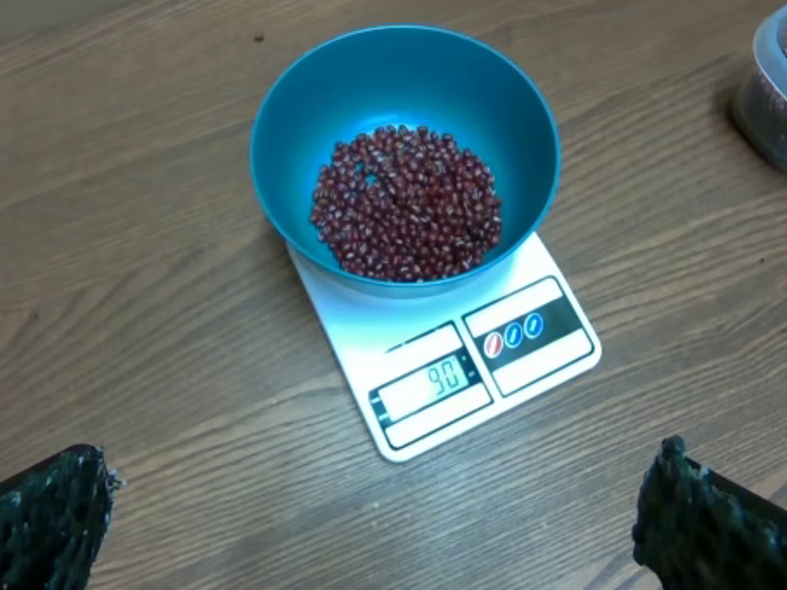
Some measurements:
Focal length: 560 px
Input: Given the scale near column 452, row 355, is the blue bowl near column 417, row 76 down or up from it in the picture?
Output: up
Input: Is the width of the blue bowl near column 417, row 76 larger than 30 cm? Reply YES or NO.
Output: NO
